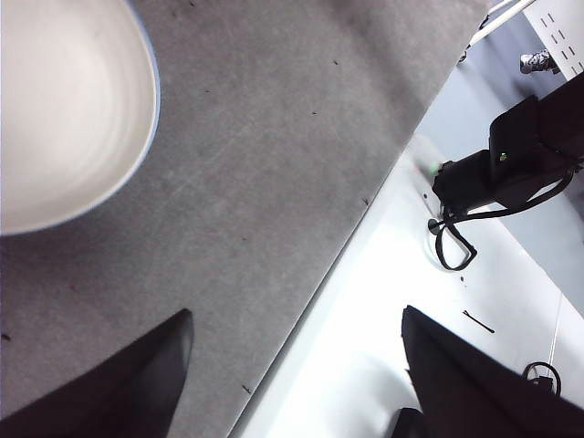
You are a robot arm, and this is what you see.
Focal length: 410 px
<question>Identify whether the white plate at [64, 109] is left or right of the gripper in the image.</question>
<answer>Left, as far as I can tell.</answer>
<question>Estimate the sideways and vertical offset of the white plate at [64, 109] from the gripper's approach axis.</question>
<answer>Go 15.6 cm to the left and 4.3 cm up.</answer>
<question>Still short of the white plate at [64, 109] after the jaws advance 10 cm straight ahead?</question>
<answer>Yep.</answer>
